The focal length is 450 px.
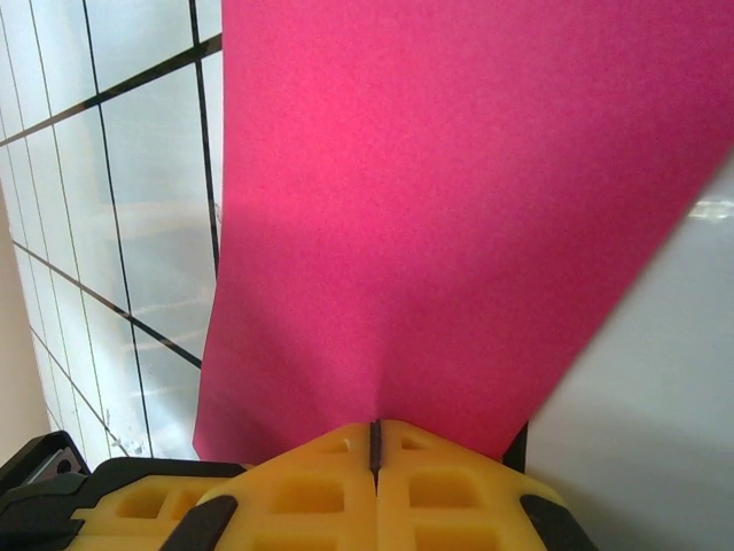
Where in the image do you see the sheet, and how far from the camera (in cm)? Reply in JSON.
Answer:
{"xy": [459, 207], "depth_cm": 7.2}

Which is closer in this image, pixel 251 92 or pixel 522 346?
pixel 522 346

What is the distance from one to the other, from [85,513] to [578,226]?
120 millimetres

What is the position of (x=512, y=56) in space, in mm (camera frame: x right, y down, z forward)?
(20, -30, 61)

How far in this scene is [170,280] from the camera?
0.560 ft

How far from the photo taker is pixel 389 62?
0.076m

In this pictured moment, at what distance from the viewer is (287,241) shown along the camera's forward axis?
0.107 meters

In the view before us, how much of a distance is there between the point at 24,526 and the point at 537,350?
0.116 metres

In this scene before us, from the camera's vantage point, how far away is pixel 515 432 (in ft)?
0.239

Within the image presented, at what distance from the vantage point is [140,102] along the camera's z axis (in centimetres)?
16.1

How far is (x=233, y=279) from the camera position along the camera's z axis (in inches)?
5.05

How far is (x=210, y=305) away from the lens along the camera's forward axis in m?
0.149

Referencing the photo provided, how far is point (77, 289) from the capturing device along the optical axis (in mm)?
299

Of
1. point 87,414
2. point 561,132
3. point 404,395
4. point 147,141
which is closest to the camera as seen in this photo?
point 561,132

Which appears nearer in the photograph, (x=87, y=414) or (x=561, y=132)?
(x=561, y=132)

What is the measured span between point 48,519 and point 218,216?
8.4 centimetres

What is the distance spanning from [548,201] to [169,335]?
164 mm

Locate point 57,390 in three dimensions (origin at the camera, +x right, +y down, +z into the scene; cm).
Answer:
(-31.5, 11.3, 45.8)
